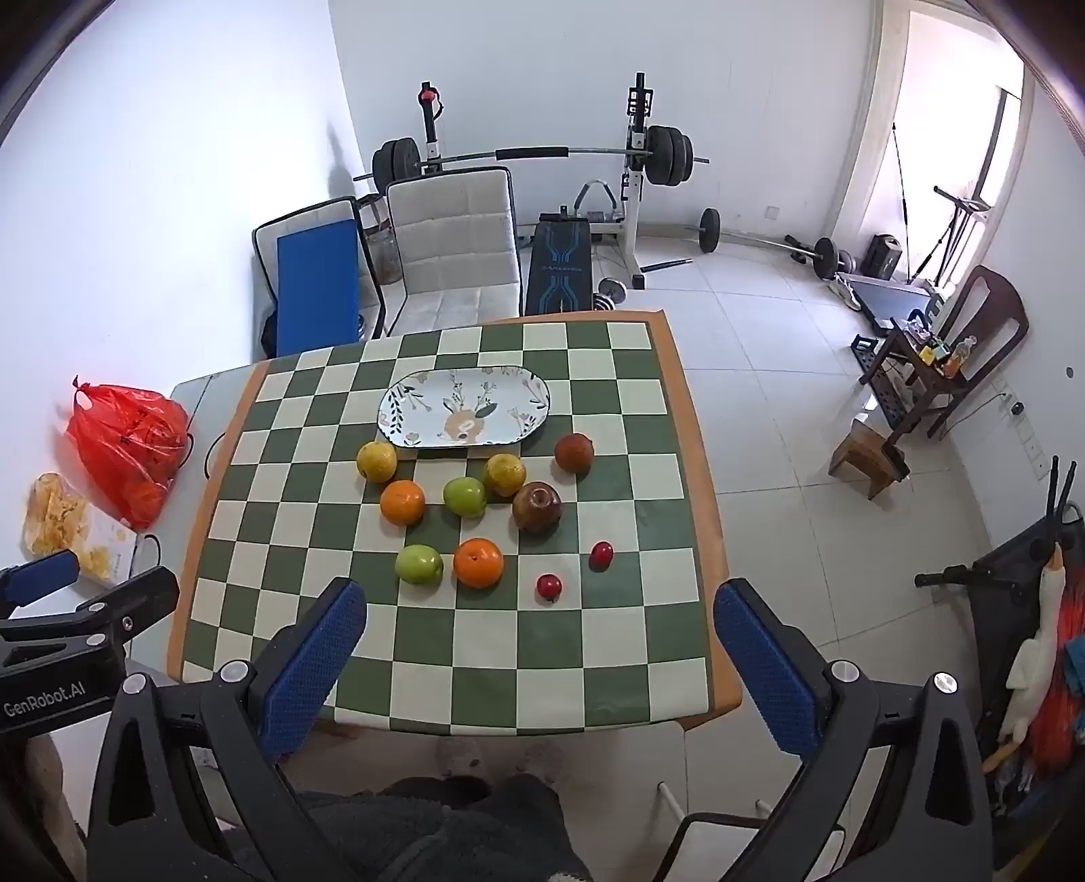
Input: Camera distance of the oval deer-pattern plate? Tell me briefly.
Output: 0.671 meters.
